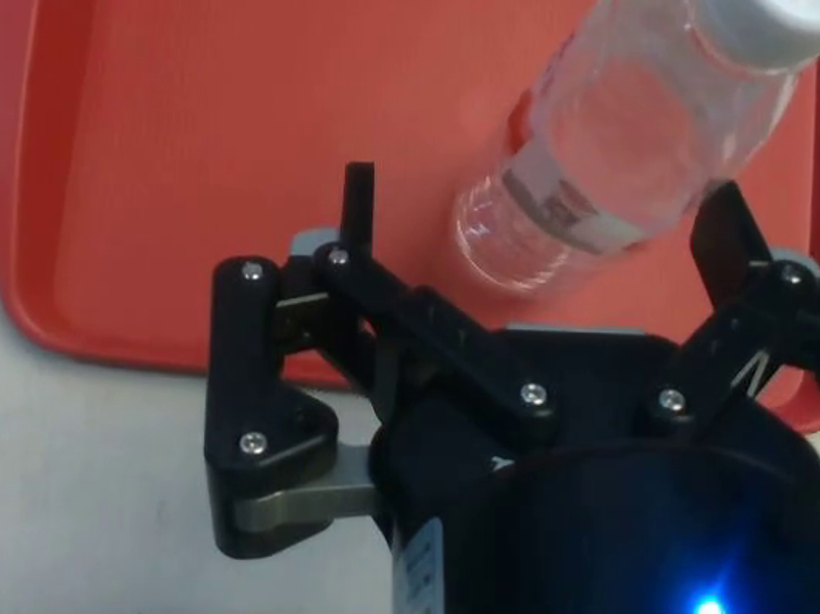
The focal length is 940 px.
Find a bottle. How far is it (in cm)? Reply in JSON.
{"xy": [670, 84], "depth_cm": 20.1}
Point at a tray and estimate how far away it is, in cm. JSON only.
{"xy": [178, 92], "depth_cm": 38.5}
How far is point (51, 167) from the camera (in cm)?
36.5
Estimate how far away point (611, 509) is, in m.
0.113
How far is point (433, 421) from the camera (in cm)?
14.4
